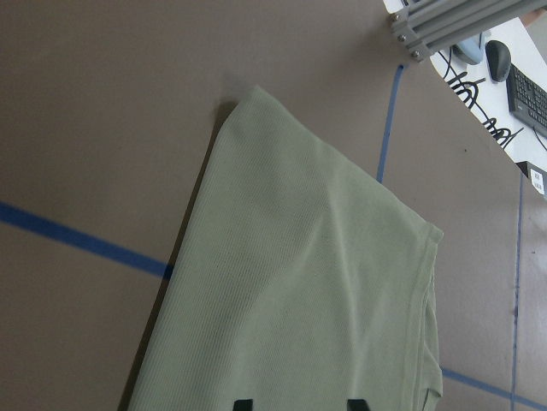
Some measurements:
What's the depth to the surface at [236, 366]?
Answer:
11.5 in
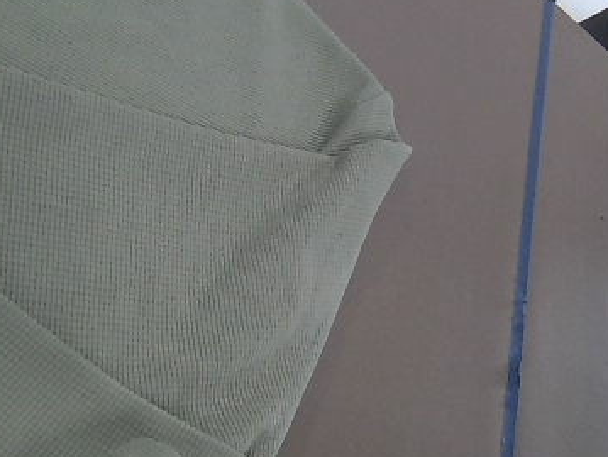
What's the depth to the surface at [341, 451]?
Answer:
13.3 in
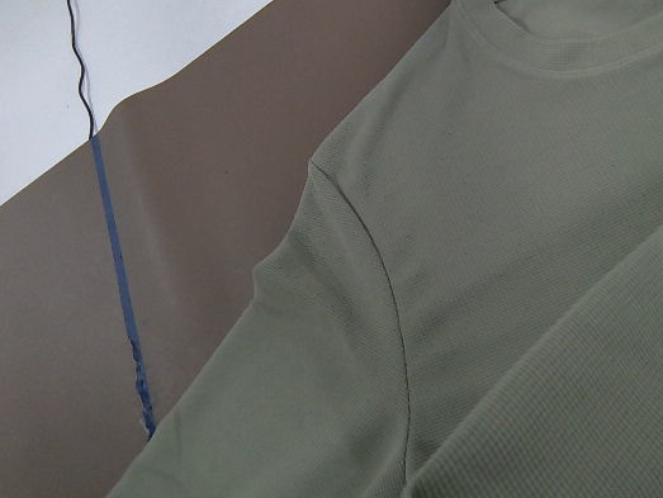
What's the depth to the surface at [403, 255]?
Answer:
14.2 in
